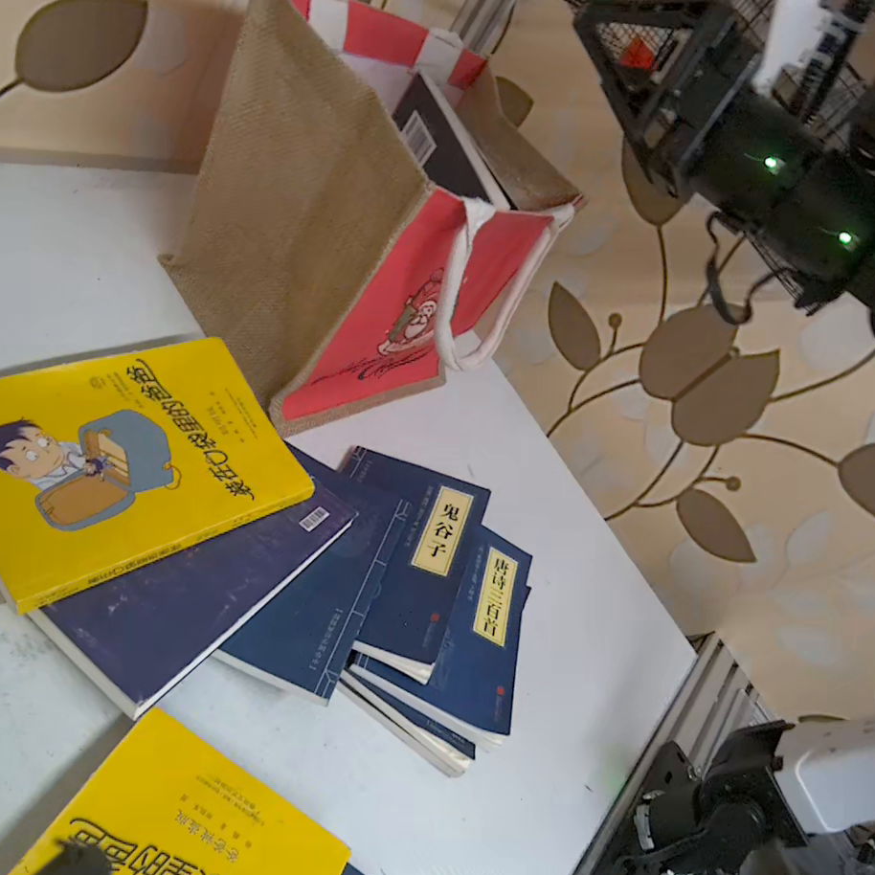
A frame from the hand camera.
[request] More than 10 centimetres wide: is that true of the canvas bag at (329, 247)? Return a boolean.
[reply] true
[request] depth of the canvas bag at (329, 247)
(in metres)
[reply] Around 0.470 metres.
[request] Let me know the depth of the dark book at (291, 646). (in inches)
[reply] Estimated at 16.8 inches.
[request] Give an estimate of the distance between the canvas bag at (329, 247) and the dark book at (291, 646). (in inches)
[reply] ~10.6 inches
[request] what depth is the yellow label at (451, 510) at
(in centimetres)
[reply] Depth: 55.0 centimetres.
